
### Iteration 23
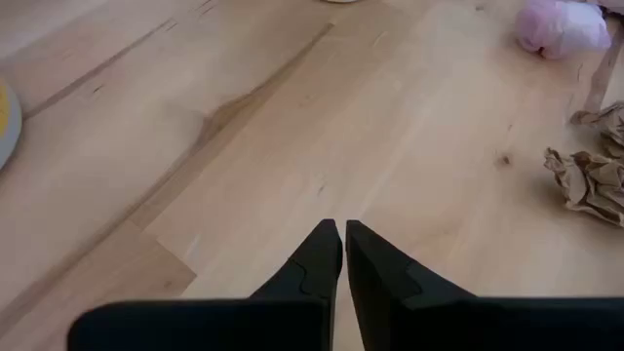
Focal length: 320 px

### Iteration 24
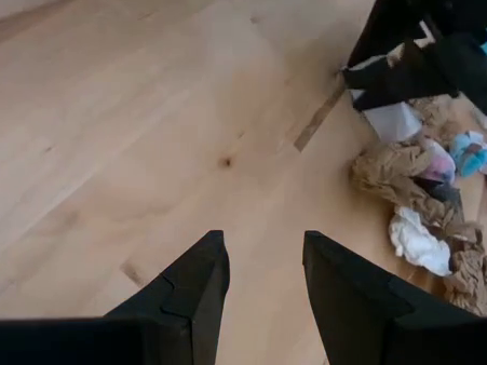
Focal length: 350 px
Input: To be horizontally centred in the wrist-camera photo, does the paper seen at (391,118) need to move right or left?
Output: left
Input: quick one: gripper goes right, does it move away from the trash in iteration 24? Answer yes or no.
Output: no
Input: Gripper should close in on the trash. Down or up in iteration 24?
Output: down
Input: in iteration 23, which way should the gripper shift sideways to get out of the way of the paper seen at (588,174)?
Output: left
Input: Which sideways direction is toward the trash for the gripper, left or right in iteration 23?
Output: right
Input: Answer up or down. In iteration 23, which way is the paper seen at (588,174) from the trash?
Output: down
